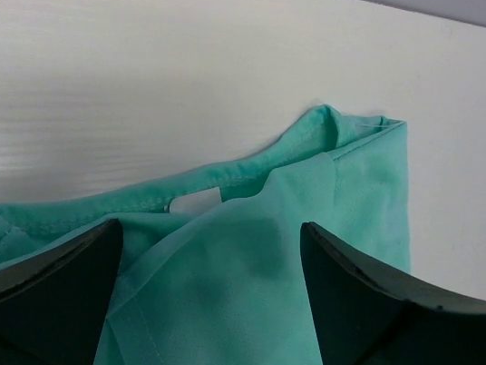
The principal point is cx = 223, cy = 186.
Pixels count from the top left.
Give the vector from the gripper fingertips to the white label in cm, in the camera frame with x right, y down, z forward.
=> (-0.8, -1.0, 1.7)
